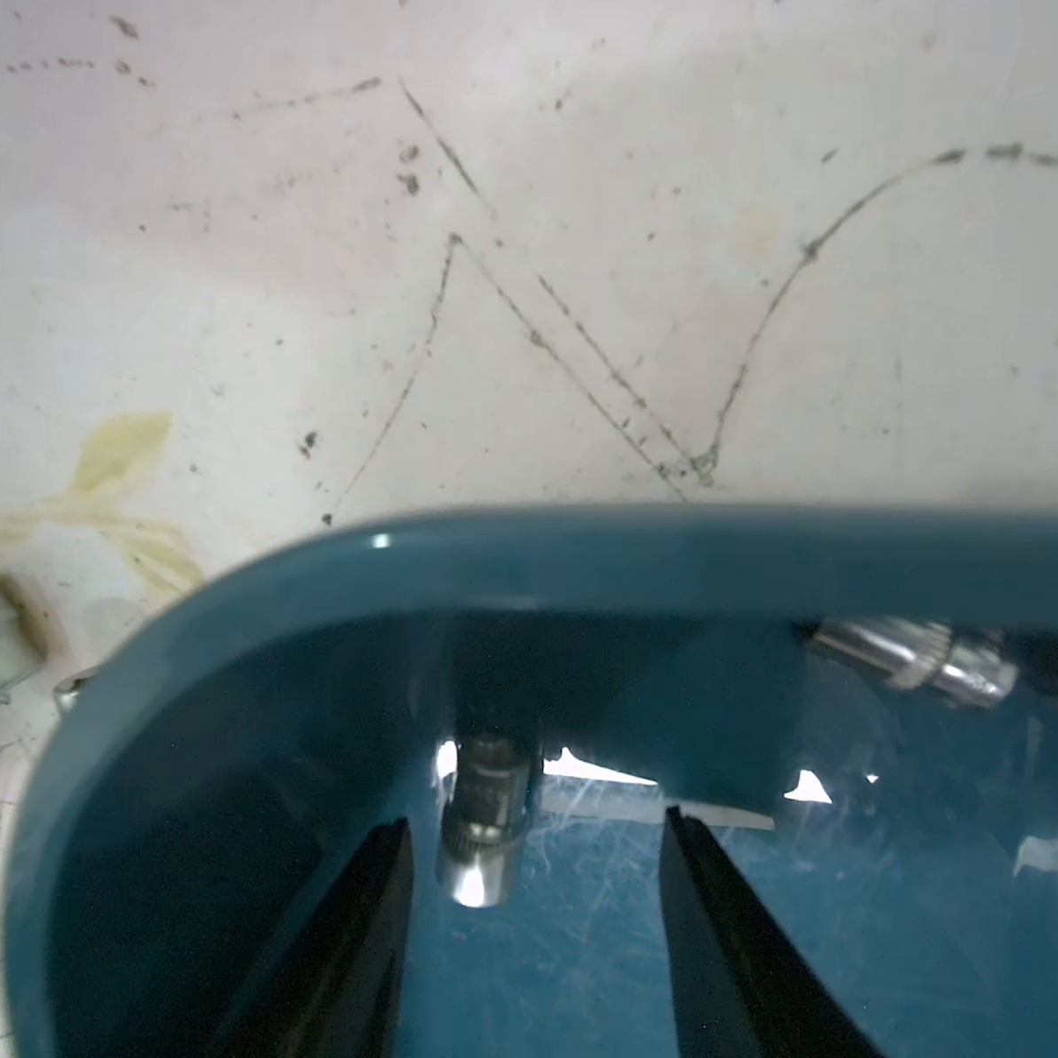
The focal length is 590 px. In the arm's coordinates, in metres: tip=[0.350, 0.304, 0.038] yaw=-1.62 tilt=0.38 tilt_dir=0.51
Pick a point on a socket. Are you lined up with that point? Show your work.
Socket: at (483, 825)
Going straight down, the gripper lands at: (551, 792)
Offset right in the image: about -0.012 m
Offset up in the image: about -0.006 m
Image right, in the arm's axes = (cos(yaw), sin(yaw)) = (cos(-1.62), sin(-1.62)) = (-0.049, -0.999)
Image up, in the arm's axes = (-sin(yaw), cos(yaw)) = (0.999, -0.049)
Move = offset right * image right + offset up * image up = -0.012 * (-0.049, -0.999) + (-0.006) * (0.999, -0.049) = (-0.005, 0.012) m
Goal = tip + move = (0.350, 0.304) + (-0.005, 0.012) = (0.345, 0.316) m
Length of the move = sqrt((-0.005)^2 + 0.012^2) = 0.013 m
Lined up (within 0.02 m)? 0.013 < 0.02, so yes
